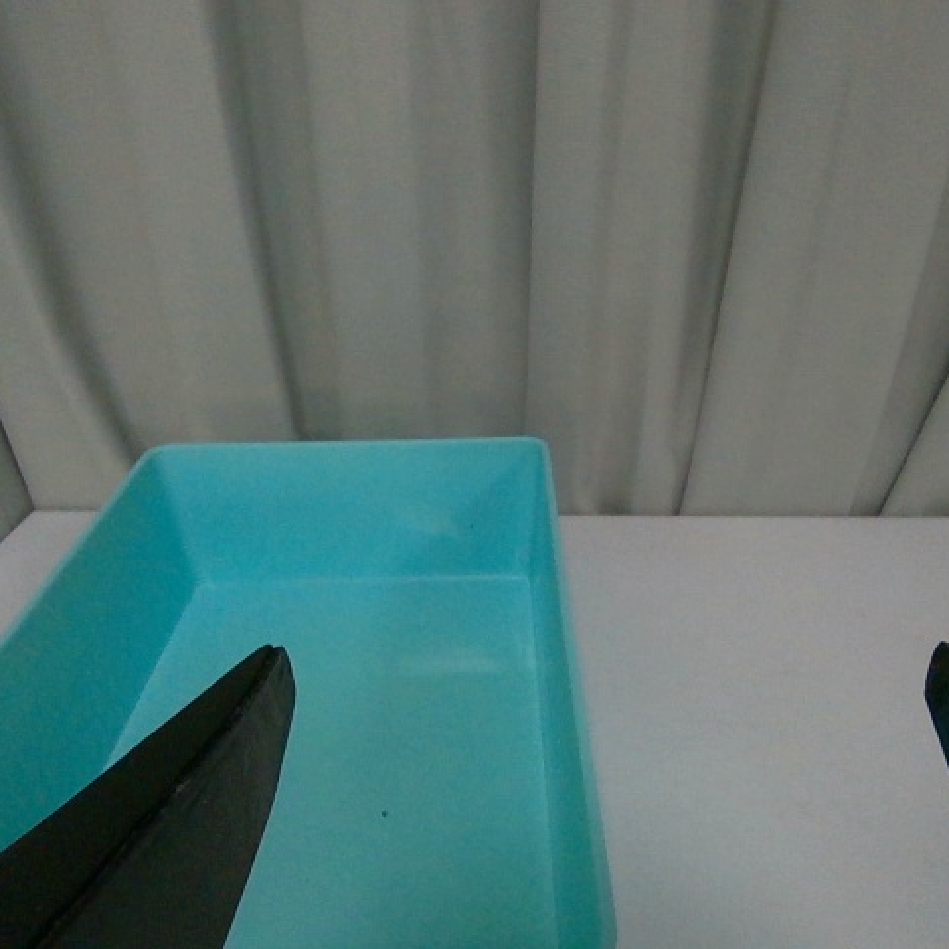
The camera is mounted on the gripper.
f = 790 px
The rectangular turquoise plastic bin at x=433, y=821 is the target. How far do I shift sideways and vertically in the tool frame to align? Left by 5.2 centimeters and down by 24.6 centimeters
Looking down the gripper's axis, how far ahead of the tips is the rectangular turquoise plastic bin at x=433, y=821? 15.9 centimeters
